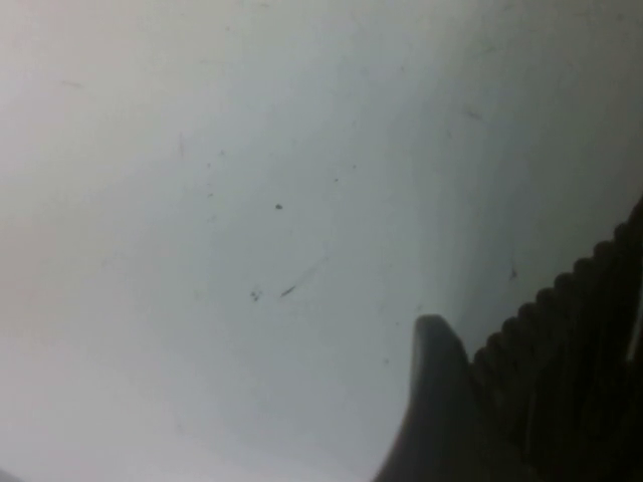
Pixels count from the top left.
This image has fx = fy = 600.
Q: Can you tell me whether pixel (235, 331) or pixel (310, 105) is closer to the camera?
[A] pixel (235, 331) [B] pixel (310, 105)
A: [B] pixel (310, 105)
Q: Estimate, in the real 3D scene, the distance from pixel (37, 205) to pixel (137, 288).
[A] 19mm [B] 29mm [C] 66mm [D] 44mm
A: [D] 44mm
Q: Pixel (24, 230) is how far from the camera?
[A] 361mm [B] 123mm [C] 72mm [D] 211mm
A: [D] 211mm
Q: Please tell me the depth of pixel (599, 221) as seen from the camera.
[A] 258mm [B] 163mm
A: [B] 163mm
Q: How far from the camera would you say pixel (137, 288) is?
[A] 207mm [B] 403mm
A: [A] 207mm
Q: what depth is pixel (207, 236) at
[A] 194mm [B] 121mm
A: [A] 194mm
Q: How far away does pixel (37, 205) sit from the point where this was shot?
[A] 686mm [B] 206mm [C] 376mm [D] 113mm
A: [B] 206mm
